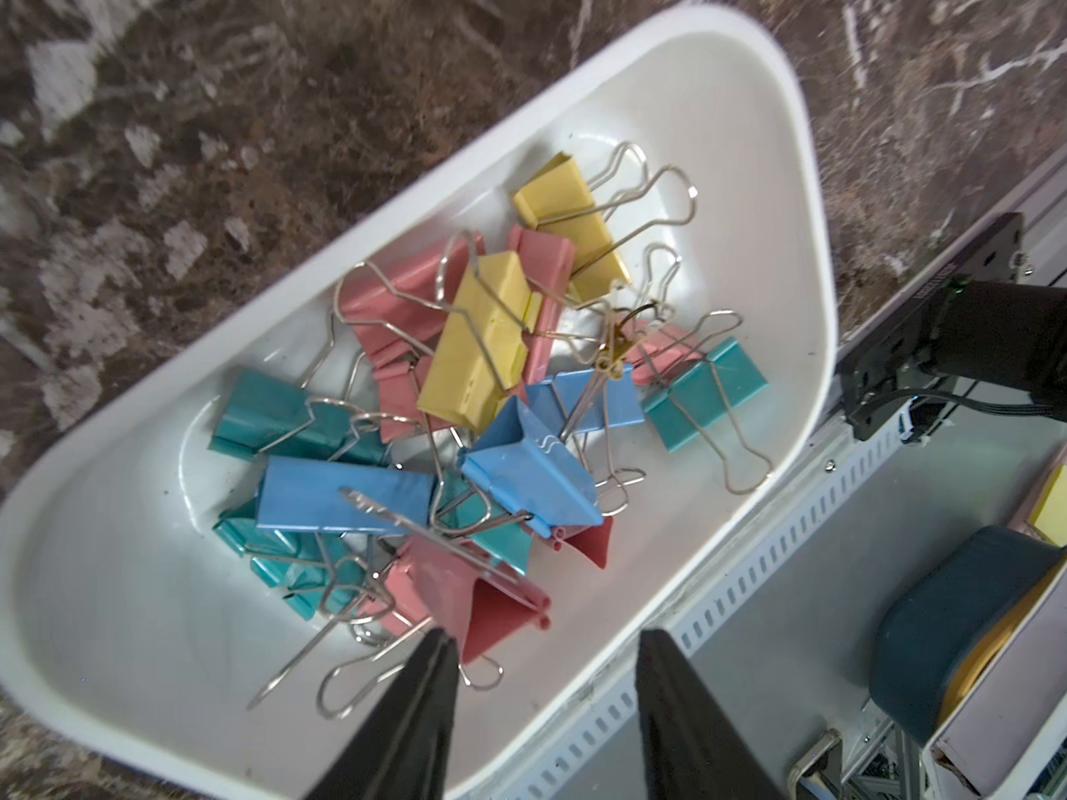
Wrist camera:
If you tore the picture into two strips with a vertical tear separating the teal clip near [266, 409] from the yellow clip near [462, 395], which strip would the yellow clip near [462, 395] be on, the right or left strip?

right

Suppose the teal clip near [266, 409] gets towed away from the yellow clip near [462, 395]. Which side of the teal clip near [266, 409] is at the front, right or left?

left

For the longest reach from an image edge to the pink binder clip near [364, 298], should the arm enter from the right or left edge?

right

